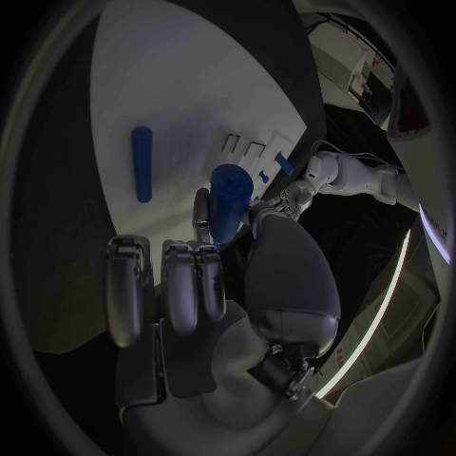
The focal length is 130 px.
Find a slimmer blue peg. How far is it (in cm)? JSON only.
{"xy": [142, 164], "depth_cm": 7.9}
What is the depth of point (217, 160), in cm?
14.1
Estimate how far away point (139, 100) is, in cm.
5.7
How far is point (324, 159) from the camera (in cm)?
31.2
